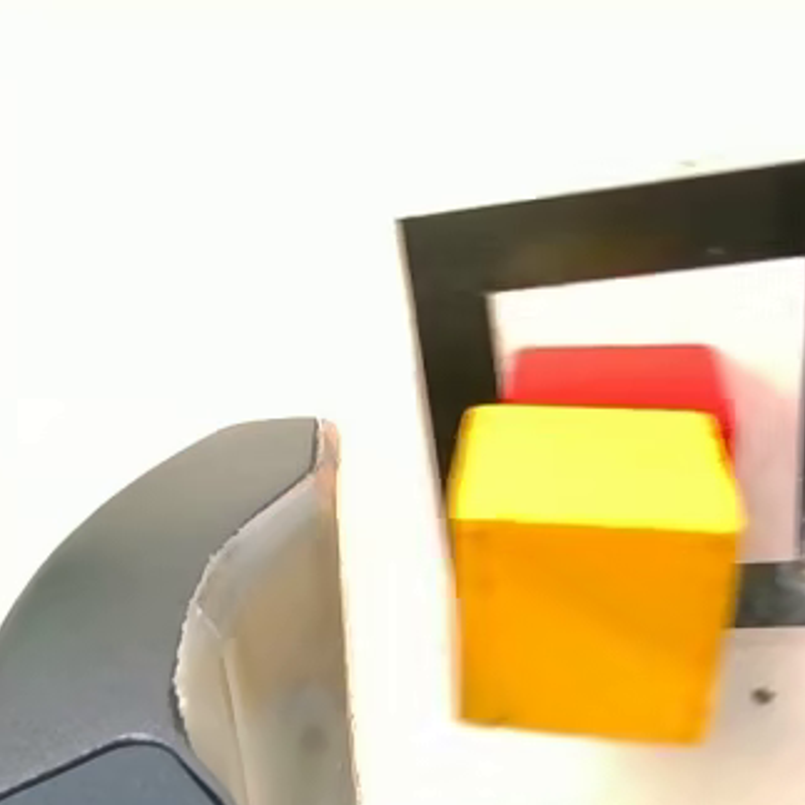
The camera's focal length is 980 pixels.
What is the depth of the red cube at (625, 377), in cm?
20.0
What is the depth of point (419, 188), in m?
0.197
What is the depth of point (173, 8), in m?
0.190
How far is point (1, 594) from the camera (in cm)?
27.7
